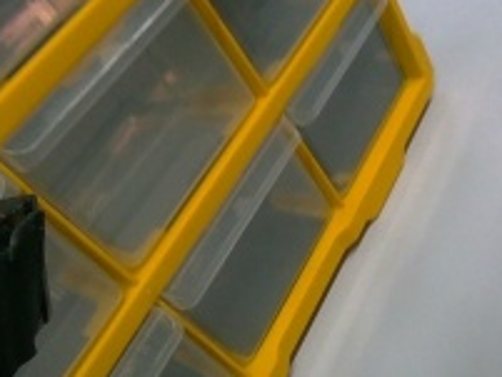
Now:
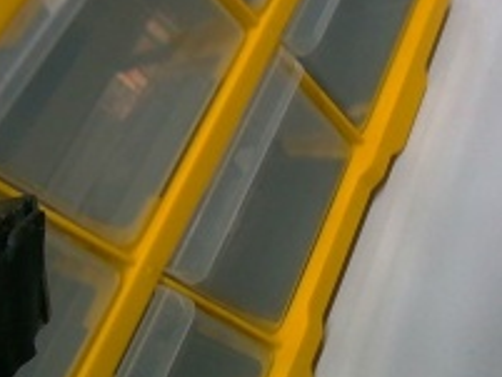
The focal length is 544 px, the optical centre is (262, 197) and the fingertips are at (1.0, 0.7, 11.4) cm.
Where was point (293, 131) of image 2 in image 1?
[283, 188]
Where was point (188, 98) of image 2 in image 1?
[196, 148]
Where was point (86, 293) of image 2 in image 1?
[88, 303]
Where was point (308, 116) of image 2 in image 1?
[298, 177]
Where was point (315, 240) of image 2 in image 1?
[291, 288]
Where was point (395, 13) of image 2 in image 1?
[383, 99]
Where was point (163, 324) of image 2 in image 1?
[154, 341]
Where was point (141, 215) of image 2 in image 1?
[146, 244]
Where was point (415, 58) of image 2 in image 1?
[396, 139]
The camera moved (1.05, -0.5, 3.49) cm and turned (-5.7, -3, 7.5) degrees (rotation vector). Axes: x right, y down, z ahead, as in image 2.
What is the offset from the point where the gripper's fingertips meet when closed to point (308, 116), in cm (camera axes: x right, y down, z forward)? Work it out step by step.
Match in image 1: (298, 177)
Lens distortion: small
Corrected for the turn = (298, 177) rotated by (5.7, 3, -7.5) degrees = (321, 116)
Disparity in x = 321 - 308 = 13 px
Pixels from centre = 321 - 262 = 59 px
Depth = (focal length * move right - pixels from centre * move ahead) / disparity = (544 * 1.05 - 59 * 3.49) / 13 = (571.2 - 205.91) / 13 = 365.29 / 13 = 28.1 cm
Right of the camera = (x - centre x) * depth / focal length = (308 - 262) * 28.1 / 544 = 2.4 cm
Down from the camera = (y - centre y) * depth / focal length = (116 - 197) * 28.1 / 544 = -4.2 cm
Offset = (right, down, depth) - fingertips = (2.4, -4.2, 28.1) - (1.0, 0.7, 11.4) = (1.4, -4.9, 16.7) cm
Is that point where the fingertips would close? no
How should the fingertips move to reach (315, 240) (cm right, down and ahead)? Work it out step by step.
Match in image 1: (291, 288)
Lens distortion: small
Corrected for the turn = (291, 288) rotated by (5.7, 3, -7.5) degrees = (327, 227)
Disparity in y = 227 - 240 = -13 px
Pixels from centre = 227 - 197 = 30 px
Depth = (focal length * move down - pixels from centre * move ahead) / disparity = (544 * (-0.5) - 30 * 3.49) / (-13) = (-272 - 104.7) / (-13) = -376.7 / (-13) = 29.0 cm
Right of the camera = (x - centre x) * depth / focal length = (315 - 262) * 29.0 / 544 = 2.8 cm
Down from the camera = (y - centre y) * depth / focal length = (240 - 197) * 29.0 / 544 = 2.3 cm
Offset = (right, down, depth) - fingertips = (2.8, 2.3, 29.0) - (1.0, 0.7, 11.4) = (1.8, 1.6, 17.6) cm
Is that point where the fingertips would close? no
